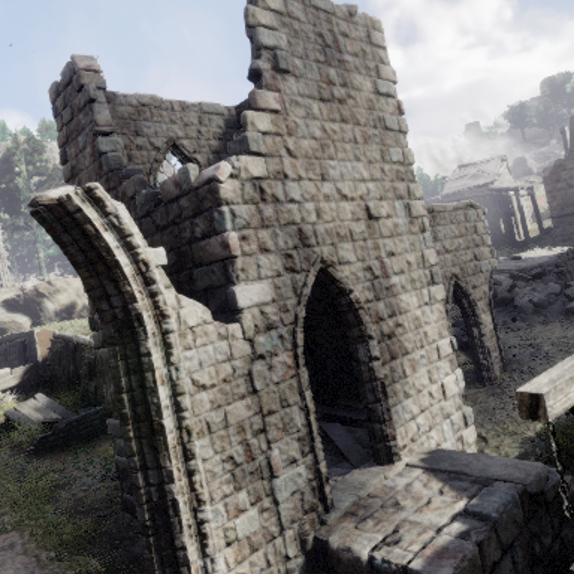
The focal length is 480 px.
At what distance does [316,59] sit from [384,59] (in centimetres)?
270

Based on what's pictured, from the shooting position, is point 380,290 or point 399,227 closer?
point 380,290

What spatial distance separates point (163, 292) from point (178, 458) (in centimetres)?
212

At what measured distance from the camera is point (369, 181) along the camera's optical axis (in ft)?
33.3

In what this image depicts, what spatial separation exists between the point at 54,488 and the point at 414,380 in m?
10.1

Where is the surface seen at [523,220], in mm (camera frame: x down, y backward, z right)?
(-5867, -41119, 20399)

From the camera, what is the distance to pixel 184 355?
669 centimetres

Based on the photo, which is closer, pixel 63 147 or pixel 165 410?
pixel 165 410

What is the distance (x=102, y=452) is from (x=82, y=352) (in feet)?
21.1

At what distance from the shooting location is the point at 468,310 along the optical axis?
48.7ft

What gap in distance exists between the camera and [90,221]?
5846mm

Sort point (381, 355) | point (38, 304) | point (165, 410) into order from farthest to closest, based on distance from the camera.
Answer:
point (38, 304) → point (381, 355) → point (165, 410)

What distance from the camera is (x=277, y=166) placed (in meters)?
8.30

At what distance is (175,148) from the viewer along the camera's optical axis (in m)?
13.6

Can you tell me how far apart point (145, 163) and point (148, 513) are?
30.2 feet

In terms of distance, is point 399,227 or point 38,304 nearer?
point 399,227

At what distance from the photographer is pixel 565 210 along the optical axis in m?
33.1

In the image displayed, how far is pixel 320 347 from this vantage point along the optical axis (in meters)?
14.1

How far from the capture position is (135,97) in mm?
12777

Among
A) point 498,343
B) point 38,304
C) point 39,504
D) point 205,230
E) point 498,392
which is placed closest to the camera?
point 205,230

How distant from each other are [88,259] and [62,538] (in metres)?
7.50

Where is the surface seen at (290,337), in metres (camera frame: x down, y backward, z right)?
(0.80, -8.01, 0.05)

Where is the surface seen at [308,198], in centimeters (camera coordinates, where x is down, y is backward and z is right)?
(-167, -876, 39)
